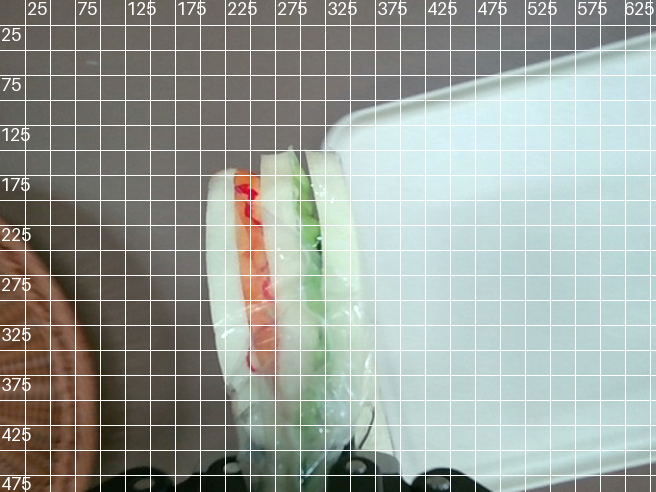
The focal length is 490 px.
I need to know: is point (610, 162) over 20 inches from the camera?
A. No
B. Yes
A

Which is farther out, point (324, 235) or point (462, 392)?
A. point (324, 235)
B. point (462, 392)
B

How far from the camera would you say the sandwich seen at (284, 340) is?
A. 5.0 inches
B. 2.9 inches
A

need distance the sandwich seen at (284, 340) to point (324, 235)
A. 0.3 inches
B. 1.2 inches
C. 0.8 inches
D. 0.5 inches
B

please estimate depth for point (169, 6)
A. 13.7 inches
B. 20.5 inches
A

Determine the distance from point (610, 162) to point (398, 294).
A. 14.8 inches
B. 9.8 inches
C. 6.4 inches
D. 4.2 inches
C

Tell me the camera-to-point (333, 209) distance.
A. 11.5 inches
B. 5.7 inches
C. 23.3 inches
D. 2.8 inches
B

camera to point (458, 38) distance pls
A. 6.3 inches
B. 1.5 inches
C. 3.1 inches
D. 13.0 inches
D

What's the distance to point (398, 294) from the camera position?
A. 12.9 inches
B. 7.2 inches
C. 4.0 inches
A

